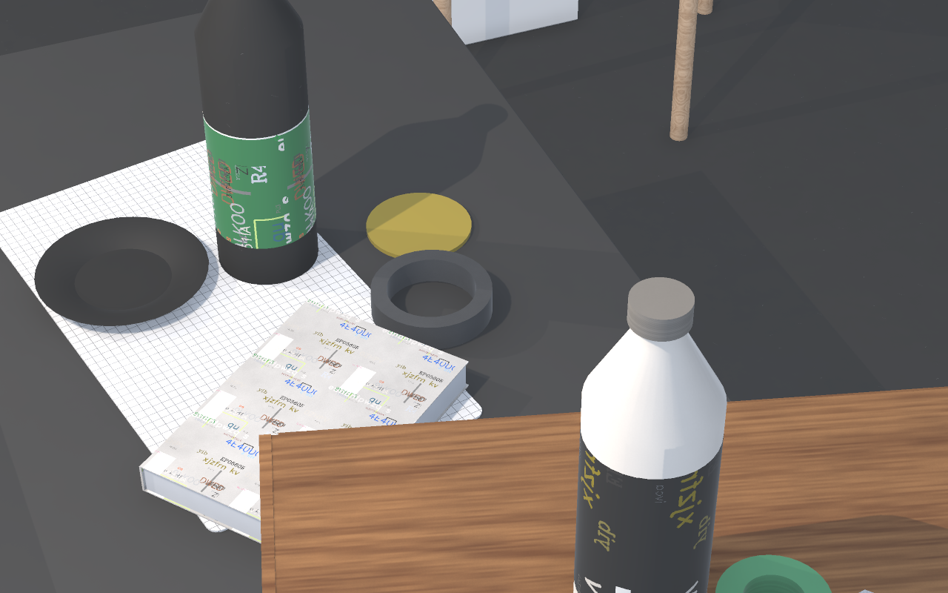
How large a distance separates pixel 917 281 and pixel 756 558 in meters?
1.945

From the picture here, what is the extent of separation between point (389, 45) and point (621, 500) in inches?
45.28

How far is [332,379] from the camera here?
160.6 cm

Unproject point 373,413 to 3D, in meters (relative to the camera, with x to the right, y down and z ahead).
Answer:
(-0.079, 0.092, 1.575)

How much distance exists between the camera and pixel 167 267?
1.751 metres

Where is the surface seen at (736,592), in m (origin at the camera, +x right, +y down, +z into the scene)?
(0.133, 0.149, 1.013)

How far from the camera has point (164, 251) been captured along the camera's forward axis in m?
1.764

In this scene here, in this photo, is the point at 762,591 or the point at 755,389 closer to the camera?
the point at 762,591

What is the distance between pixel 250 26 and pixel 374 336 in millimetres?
270

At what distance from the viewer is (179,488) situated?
4.998 ft

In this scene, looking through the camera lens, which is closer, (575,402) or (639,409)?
(639,409)

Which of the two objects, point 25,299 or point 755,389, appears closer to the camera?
point 25,299

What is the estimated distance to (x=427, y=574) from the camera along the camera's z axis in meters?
1.049

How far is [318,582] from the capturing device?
3.428 ft

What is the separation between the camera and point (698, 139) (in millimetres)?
3176

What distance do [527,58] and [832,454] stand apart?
2295 mm

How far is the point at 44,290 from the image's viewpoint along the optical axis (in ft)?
5.619
